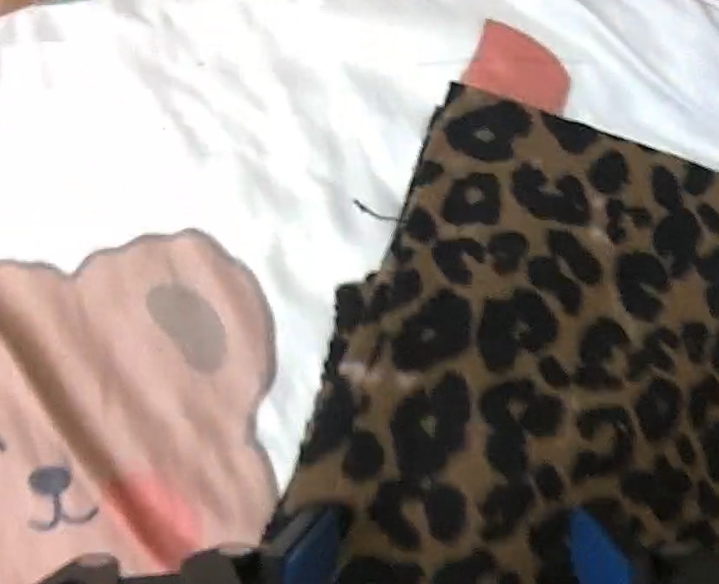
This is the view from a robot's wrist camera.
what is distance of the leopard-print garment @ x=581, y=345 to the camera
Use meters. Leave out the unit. 0.211
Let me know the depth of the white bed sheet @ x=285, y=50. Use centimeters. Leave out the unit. 26.5
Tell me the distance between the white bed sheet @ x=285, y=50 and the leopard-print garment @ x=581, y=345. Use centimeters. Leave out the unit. 17.2
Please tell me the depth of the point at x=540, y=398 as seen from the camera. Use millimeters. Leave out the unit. 201
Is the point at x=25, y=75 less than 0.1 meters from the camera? no
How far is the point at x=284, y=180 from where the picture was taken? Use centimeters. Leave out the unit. 24.6
